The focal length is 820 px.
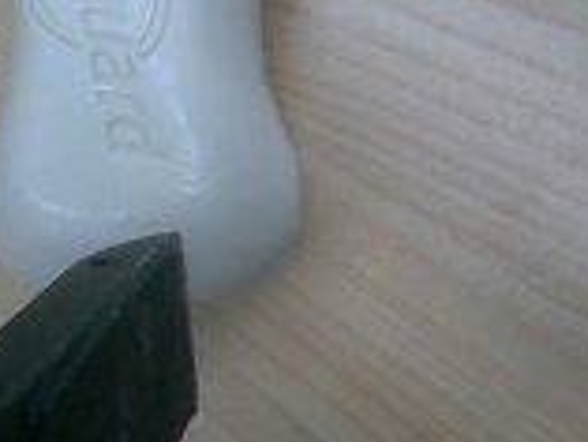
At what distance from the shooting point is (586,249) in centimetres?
14.1

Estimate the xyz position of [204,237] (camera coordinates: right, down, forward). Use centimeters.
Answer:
(-1.3, 0.3, 12.9)

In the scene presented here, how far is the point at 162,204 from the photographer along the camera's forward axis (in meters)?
0.13

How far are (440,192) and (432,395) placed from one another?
3.7 cm

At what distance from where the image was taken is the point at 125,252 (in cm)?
9.5

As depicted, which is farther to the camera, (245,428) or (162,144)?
(245,428)

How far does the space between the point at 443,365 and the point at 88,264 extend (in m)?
0.07

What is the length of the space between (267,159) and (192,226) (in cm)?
1.6

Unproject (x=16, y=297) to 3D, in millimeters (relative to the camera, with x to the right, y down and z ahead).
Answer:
(-50, 14, 161)

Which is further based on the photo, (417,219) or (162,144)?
(417,219)

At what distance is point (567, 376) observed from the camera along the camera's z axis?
0.458 feet

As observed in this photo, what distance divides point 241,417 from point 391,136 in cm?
5.8

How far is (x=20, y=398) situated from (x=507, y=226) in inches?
3.85

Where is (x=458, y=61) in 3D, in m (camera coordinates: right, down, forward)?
(0.031, -0.030, 0.149)

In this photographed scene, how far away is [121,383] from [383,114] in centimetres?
8.4

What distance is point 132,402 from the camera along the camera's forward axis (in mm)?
85

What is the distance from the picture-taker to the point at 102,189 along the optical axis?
0.13 m

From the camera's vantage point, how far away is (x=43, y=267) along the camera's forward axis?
13.4 centimetres

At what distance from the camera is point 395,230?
0.487ft

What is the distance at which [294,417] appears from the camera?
148mm
